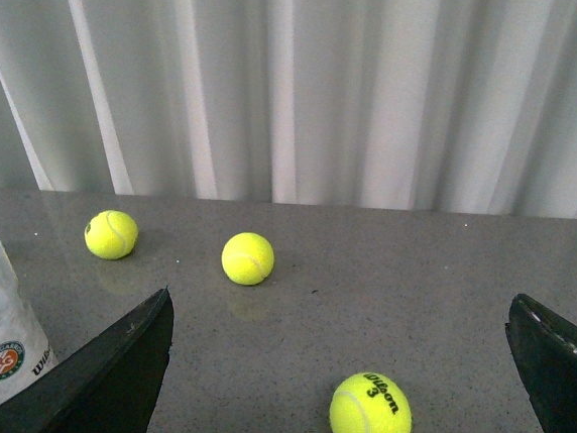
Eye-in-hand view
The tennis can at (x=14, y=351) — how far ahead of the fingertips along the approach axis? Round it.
13 cm
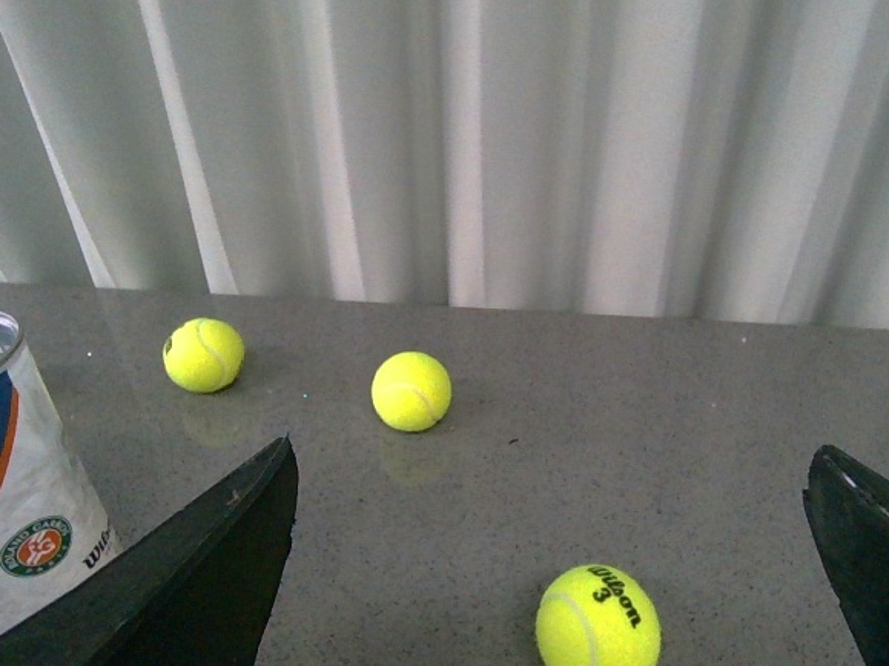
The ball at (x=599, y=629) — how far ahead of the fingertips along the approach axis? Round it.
12 cm
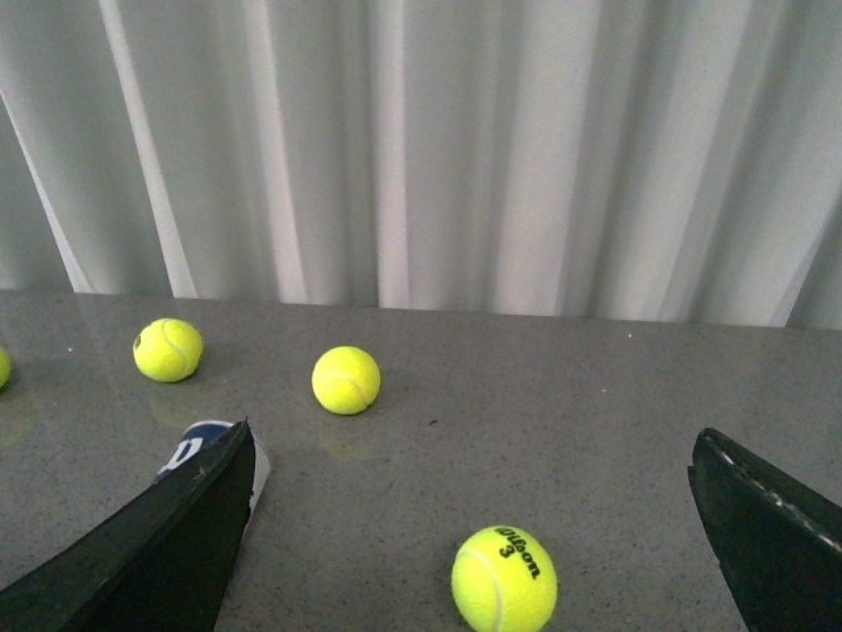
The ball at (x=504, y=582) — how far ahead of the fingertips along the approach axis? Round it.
12 cm
